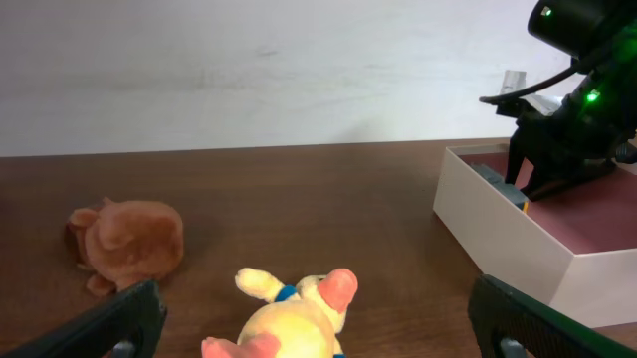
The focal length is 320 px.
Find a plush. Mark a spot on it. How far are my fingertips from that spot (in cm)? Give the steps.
Where the fingertips would meet: at (316, 293), depth ≈ 9.5 cm
Plush: at (126, 233), depth ≈ 28.8 cm
Forward = object depth - fingertip depth = 28.8 - 9.5 = 19.3 cm
Right of the fingertips ≈ -17.2 cm
Down from the fingertips ≈ 1.5 cm
Distance = sqrt(forward^2 + right^2 + down^2) = sqrt(19.3^2 + (-17.2)^2 + 1.5^2) = 25.9 cm
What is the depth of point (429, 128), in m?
0.623
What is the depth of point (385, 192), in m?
0.467
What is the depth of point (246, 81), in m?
0.542
